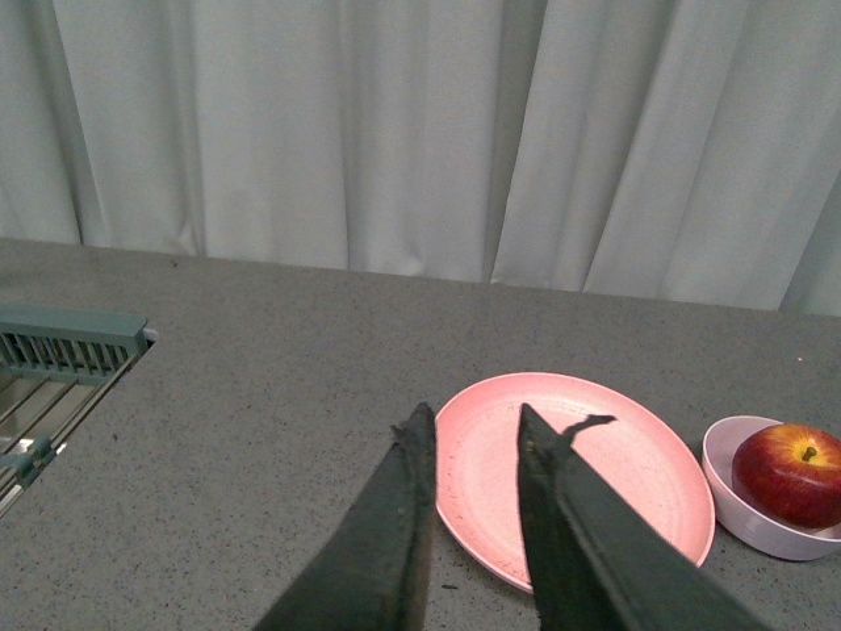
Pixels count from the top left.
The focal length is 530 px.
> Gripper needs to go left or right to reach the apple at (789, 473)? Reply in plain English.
Right.
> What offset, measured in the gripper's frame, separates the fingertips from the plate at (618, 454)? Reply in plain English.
The move is 16.9 centimetres right, 27.0 centimetres down and 26.9 centimetres forward.
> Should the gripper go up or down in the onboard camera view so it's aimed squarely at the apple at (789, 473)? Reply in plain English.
That's a move down.
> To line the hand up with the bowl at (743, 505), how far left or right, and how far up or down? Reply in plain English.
Shift 22.8 centimetres right and 24.0 centimetres down.
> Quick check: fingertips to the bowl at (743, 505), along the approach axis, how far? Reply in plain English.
18.5 centimetres from the fingertips.
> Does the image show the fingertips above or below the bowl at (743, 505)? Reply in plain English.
The fingertips appear above the bowl at (743, 505) in the image.
